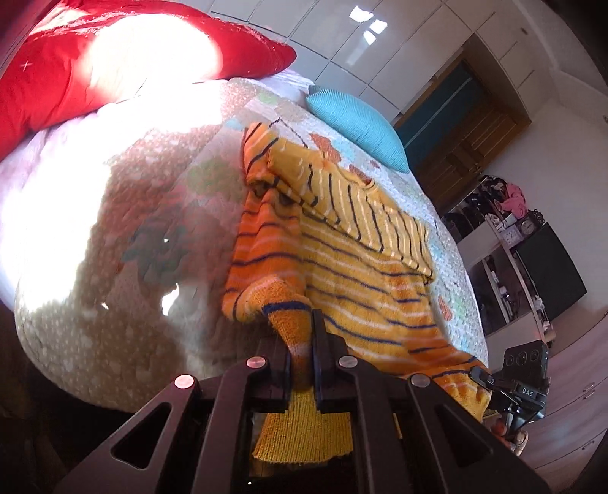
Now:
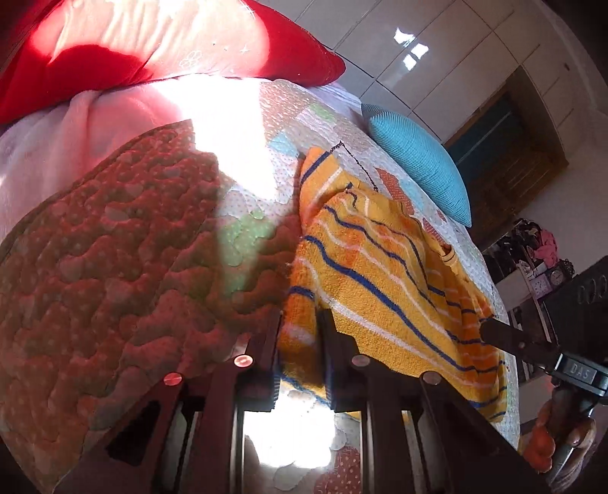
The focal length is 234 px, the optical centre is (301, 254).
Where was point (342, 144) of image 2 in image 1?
[280, 120]
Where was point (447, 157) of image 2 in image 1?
[380, 119]
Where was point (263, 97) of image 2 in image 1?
[221, 95]
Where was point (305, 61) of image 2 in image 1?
[252, 60]
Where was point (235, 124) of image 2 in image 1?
[203, 116]
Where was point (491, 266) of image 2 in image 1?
[461, 221]
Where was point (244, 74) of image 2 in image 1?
[206, 79]
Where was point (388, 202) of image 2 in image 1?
[302, 148]
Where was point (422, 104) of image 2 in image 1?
[377, 78]
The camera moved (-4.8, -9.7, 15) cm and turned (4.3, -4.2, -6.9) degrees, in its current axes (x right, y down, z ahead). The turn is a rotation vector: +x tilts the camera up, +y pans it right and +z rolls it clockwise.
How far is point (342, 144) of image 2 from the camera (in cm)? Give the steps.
Match in image 1: (280, 120)
Lens distortion: too large to triangulate
Depth ≈ 37.9 cm
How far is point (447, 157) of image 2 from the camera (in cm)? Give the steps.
Match in image 1: (380, 119)
Lens distortion: too large to triangulate
Depth ≈ 53.2 cm
